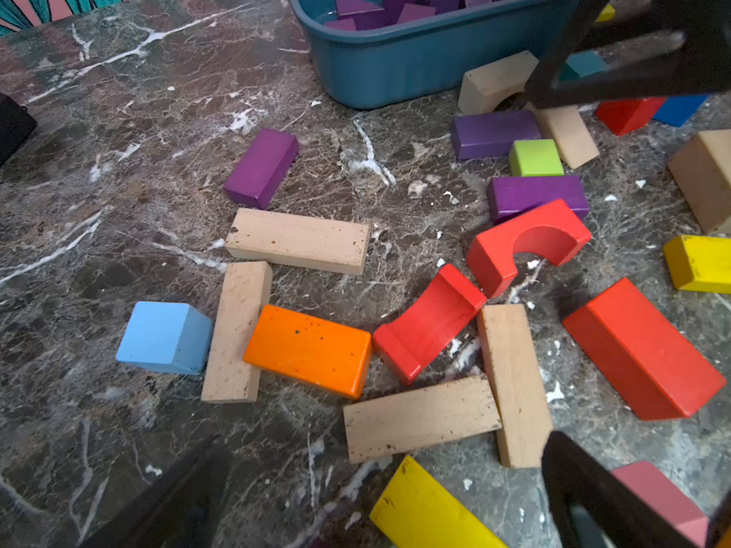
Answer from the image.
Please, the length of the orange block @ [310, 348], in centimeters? 6.1 centimeters.
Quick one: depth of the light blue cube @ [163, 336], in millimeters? 163 millimeters.
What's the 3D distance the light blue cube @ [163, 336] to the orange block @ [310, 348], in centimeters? 7.5 centimeters.
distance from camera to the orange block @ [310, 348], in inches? 6.3 inches.
